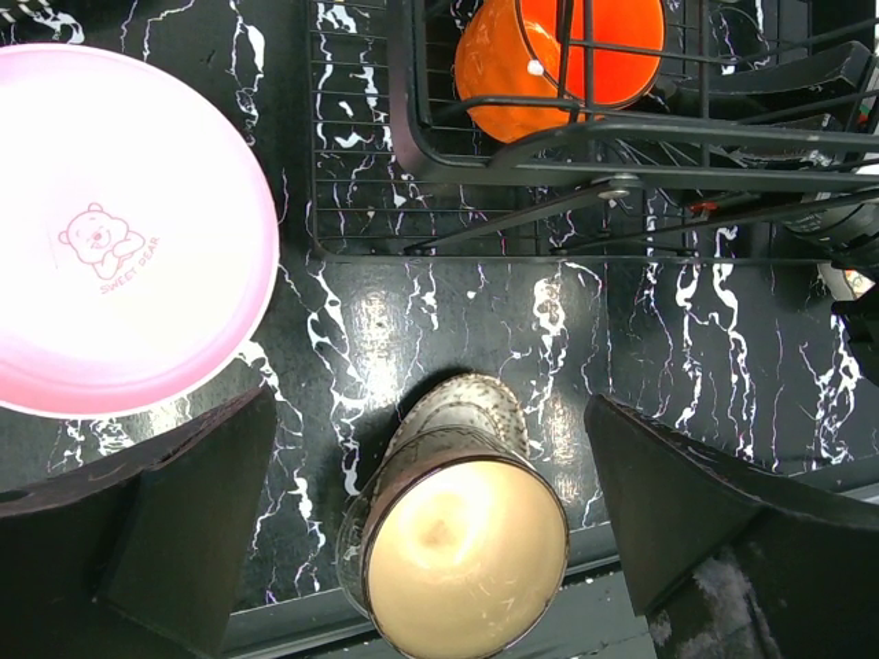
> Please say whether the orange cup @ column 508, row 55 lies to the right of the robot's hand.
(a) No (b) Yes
b
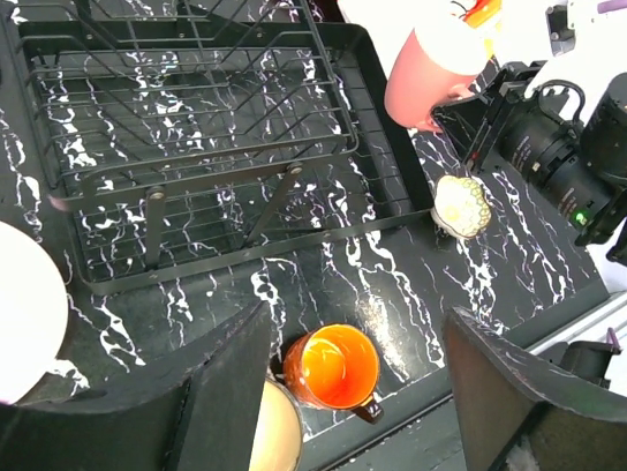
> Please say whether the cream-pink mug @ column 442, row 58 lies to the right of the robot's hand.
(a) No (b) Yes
b
